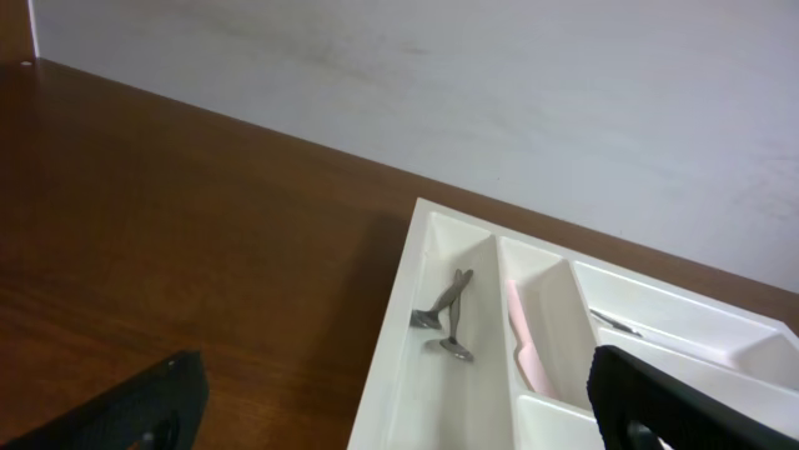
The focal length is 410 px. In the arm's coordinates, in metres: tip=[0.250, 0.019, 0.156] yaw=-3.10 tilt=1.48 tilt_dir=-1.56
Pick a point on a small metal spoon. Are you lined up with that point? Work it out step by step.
Small metal spoon: pixel (422, 318)
Where the gripper would land if lowered straight down: below the image
Error right in the image: about 0.070 m
Error up in the image: about 0.196 m
Image right, in the arm's axes = (cos(yaw), sin(yaw)) = (cos(-3.10), sin(-3.10)) = (-0.999, -0.042)
Image up, in the arm's axes = (-sin(yaw), cos(yaw)) = (0.042, -0.999)
Move = error right * image right + error up * image up = 0.070 * (-0.999, -0.042) + 0.196 * (0.042, -0.999) = (-0.062, -0.199) m
Target = tip + move = (0.250, 0.019) + (-0.062, -0.199) = (0.188, -0.180) m
Distance to move = sqrt((-0.062)^2 + (-0.199)^2) = 0.208 m
Lined up (within 0.02 m)? 0.208 >= 0.02, so no
